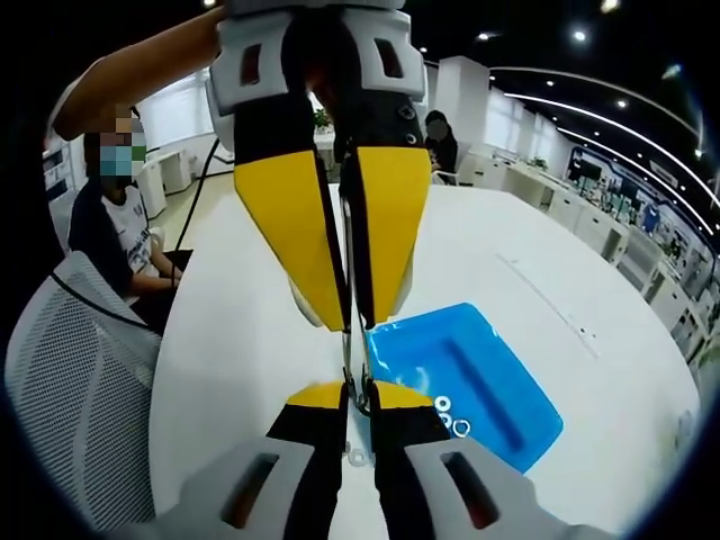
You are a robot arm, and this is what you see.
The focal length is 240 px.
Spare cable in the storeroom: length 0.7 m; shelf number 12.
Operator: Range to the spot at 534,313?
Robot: 29.5cm
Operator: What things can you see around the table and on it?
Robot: I can see a blue tray, small metal rings, a thin metal tool, yellow-and-black gripper fingers, a white table, a mesh chair and two seated people.
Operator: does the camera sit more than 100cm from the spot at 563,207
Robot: Yes
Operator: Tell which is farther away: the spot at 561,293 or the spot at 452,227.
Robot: The spot at 452,227
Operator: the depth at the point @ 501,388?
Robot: 18.1cm
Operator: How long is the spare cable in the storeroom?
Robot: 0.7 m
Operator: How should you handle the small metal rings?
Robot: Pinch each one gently by its edges so it doesn't slip or roll away.
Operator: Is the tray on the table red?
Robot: No, the tray is blue.
